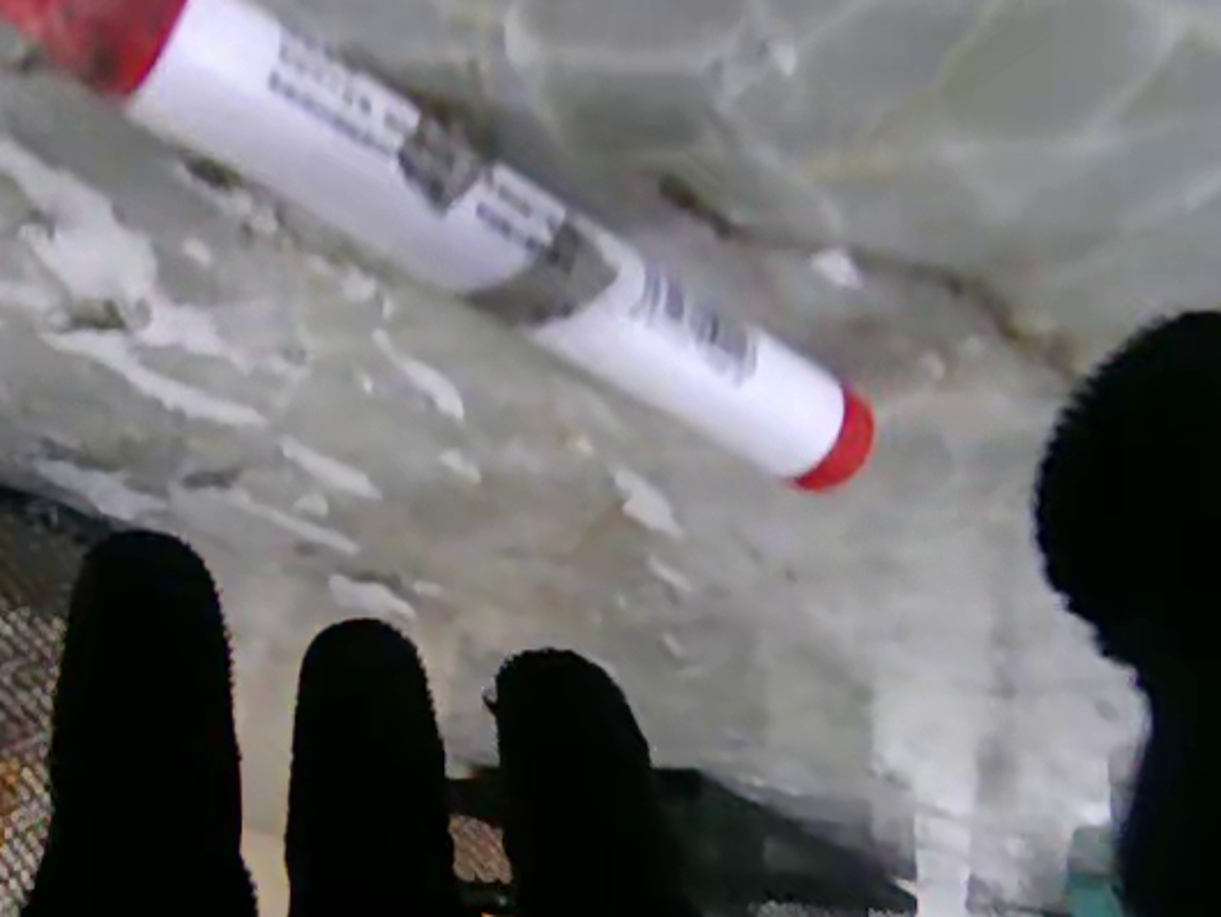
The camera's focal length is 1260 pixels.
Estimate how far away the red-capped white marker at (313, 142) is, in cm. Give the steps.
True size ~ 1.3 cm
Edges: (281, 195), (357, 72)
Apparent size = sqrt((357 - 281)**2 + (195 - 72)**2) = 145 px
Depth = focal length * true size / apparent size = 1260 * 1.3 / 145 = 11.3 cm
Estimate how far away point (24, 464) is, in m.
0.236
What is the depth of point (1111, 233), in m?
0.127
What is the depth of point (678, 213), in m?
0.136
